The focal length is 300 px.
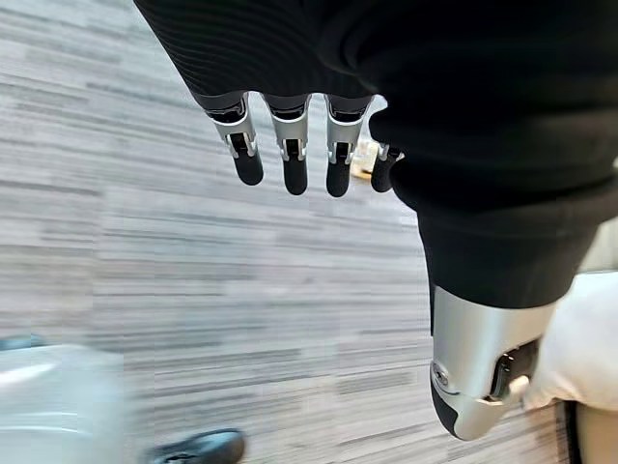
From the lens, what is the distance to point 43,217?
1.676 feet

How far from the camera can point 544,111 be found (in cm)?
4.4

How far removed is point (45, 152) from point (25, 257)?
0.186 meters

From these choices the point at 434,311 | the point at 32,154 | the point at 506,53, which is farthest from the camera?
the point at 32,154

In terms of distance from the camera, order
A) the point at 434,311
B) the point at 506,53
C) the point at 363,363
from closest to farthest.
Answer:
the point at 506,53, the point at 434,311, the point at 363,363

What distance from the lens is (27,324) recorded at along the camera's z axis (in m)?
0.476

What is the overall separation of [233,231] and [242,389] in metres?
0.317

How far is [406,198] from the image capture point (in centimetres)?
6.6

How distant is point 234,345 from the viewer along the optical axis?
23.80 inches

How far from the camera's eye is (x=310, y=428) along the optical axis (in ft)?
2.125

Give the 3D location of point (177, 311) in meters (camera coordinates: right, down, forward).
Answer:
(-0.258, 0.119, 0.570)

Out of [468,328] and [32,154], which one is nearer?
[468,328]

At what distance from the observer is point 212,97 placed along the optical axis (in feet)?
0.328

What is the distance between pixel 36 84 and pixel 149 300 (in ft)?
1.429

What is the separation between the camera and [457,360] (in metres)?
0.067

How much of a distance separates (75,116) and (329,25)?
0.697 m

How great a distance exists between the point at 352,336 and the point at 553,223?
0.715m

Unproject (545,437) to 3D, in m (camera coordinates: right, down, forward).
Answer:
(0.731, 0.602, 0.959)

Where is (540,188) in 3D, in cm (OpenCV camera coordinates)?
(3.6, -1.0, 4.9)

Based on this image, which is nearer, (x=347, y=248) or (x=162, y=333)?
(x=162, y=333)

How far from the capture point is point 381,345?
2.489 feet

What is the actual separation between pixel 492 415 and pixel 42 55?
2.705ft
